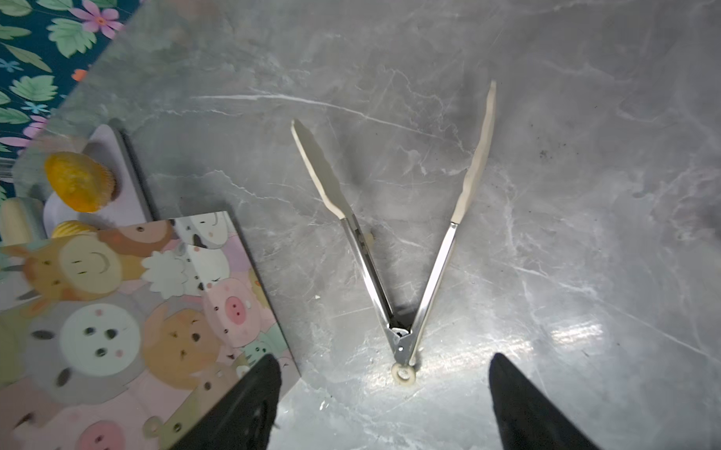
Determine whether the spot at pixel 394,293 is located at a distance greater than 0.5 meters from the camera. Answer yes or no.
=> no
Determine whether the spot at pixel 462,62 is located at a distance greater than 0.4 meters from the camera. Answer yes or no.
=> no
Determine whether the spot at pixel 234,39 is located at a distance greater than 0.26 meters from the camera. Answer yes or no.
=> yes
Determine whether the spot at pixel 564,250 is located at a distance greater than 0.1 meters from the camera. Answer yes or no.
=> yes
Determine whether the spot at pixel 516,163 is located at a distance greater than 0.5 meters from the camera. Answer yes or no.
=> no
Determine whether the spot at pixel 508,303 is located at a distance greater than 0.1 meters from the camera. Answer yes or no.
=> yes
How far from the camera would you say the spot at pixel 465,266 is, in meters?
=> 0.229 meters
